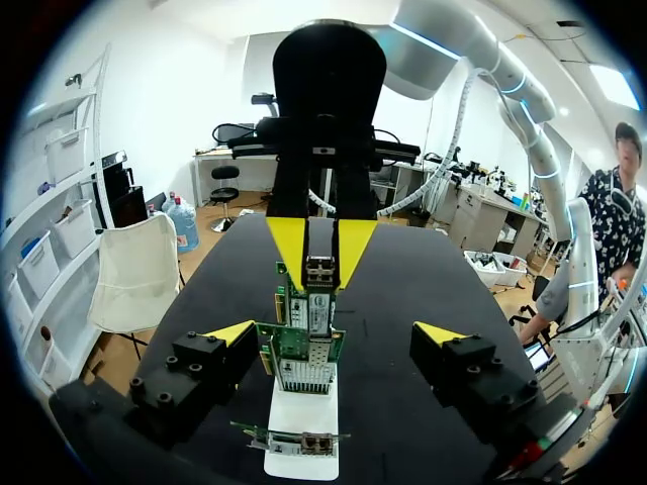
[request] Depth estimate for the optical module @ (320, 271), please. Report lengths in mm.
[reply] 133
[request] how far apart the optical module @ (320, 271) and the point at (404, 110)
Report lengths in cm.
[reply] 311.3
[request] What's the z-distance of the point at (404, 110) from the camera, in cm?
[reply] 238.3
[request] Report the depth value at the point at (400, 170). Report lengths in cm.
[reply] 247.8
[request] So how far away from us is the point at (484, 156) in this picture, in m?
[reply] 2.413
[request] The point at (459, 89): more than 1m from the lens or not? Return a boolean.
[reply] True
